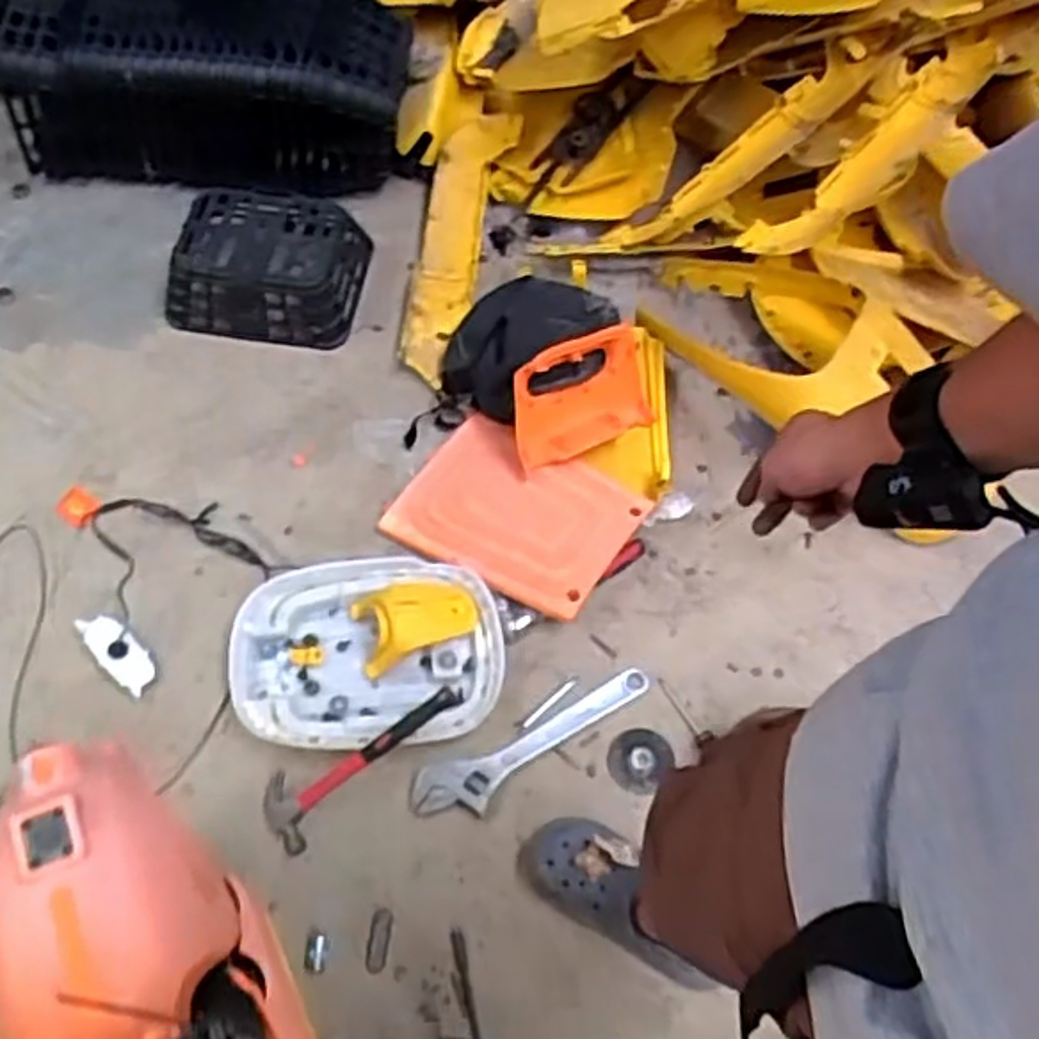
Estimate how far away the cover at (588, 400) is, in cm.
152.2
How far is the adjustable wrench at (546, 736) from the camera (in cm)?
131.8
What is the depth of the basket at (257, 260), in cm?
168.9
